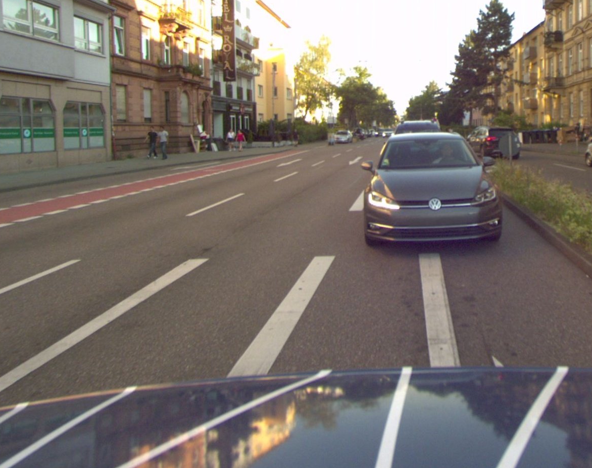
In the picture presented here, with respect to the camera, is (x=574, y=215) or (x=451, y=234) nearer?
(x=451, y=234)

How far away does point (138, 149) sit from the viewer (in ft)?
95.5

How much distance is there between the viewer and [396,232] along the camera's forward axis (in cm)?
526

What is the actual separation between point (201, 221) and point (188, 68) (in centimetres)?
2443

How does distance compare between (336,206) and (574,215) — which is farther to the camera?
(336,206)

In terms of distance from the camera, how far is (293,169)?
20733mm

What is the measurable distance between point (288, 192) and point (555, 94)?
117 feet

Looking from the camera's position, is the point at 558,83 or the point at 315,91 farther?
the point at 315,91

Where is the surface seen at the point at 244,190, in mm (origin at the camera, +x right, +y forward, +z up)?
(-1355, 14289, 1331)

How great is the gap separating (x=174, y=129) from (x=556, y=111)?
3233cm

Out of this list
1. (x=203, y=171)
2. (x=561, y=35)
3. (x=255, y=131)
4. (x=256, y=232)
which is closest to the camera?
(x=256, y=232)

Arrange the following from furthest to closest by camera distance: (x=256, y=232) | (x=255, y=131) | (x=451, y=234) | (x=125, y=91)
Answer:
(x=255, y=131) > (x=125, y=91) > (x=256, y=232) > (x=451, y=234)

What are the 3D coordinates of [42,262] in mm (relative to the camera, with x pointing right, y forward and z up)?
(-3295, 7526, -283)

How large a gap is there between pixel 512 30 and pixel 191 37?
31056 mm

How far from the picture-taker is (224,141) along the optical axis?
116 ft

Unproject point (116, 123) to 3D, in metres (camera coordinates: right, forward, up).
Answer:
(-9.33, 27.34, 6.18)

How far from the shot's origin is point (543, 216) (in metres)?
6.57

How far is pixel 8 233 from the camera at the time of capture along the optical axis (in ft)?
32.8

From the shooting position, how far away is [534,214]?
686 centimetres

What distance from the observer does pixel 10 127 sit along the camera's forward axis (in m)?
21.6

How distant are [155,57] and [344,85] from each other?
30802 mm

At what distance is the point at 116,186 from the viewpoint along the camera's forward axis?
17565mm

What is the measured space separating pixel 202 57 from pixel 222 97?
4.18 m
